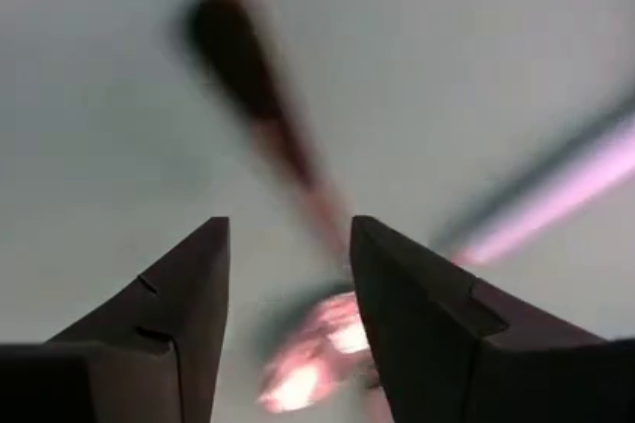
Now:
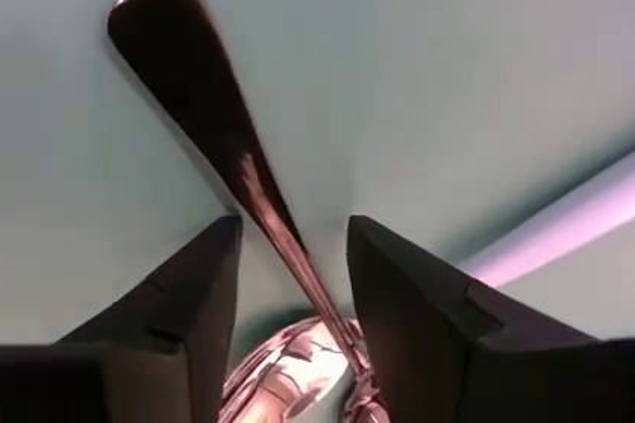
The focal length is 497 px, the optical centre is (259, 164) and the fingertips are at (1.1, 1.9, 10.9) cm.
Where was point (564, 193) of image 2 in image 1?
[538, 173]
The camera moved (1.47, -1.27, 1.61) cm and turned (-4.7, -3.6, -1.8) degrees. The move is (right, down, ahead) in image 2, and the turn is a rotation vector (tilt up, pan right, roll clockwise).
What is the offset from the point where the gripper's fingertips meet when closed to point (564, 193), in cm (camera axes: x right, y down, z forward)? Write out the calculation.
Match in image 1: (538, 173)
Lens distortion: small
Corrected for the turn = (538, 173) rotated by (4.7, 3.6, 1.8) degrees = (581, 141)
Parallax in y = 141 - 193 = -52 px
Pixels from centre = 141 - 164 = -23 px
Depth = (focal length · move down - pixels from centre · move ahead) / parallax = (497 · (-1.27) - (-23) · 1.61) / (-52) = (-631.19 - (-37.03)) / (-52) = -594.16 / (-52) = 11.4 cm
Right of the camera = (x - centre x) · depth / focal length = (564 - 259) · 11.4 / 497 = 7.0 cm
Down from the camera = (y - centre y) · depth / focal length = (193 - 164) · 11.4 / 497 = 0.7 cm
From the fingertips = (right, down, depth) - fingertips = (7.0, 0.7, 11.4) - (1.1, 1.9, 10.9) = (5.9, -1.2, 0.5) cm
If I closed now, would that point be between the fingertips? no
